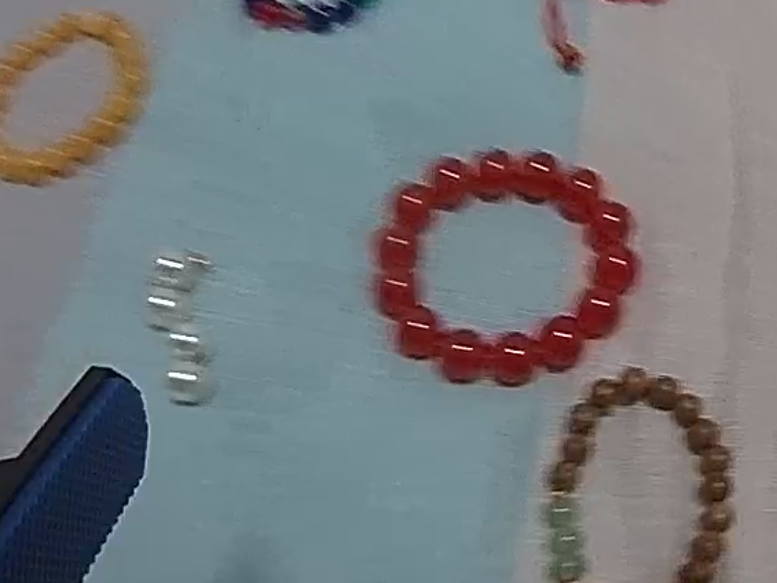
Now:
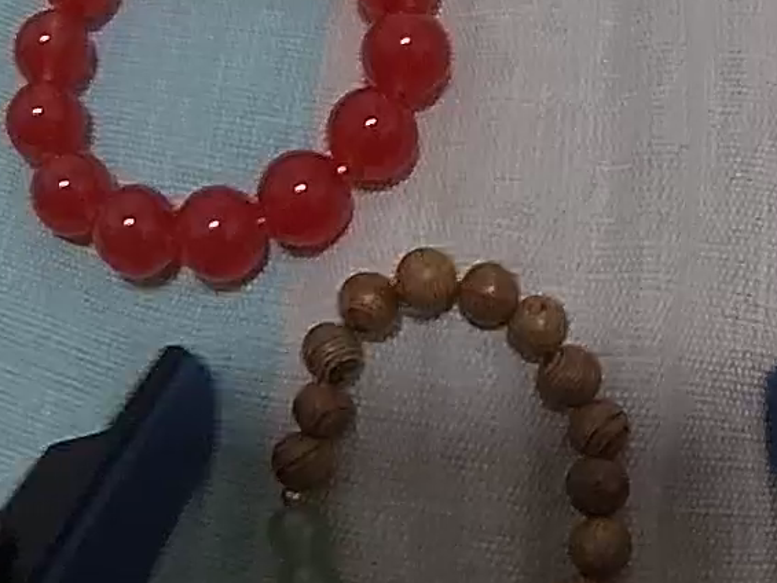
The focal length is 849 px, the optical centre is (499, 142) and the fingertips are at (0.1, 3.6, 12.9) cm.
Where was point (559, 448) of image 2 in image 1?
[696, 470]
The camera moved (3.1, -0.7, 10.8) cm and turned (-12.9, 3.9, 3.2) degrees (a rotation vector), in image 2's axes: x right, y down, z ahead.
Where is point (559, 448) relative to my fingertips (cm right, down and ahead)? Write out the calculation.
Match in image 1: (696, 470)
Lens distortion: too large to triangulate
Depth by eye ≈ 10.6 cm
Right of the camera ≈ 0.8 cm
Down from the camera ≈ 4.0 cm
From the fingertips = (right, down, depth) - fingertips = (0.8, 4.0, 10.6) - (0.1, 3.6, 12.9) = (0.7, 0.4, -2.3) cm
Between the fingers? yes
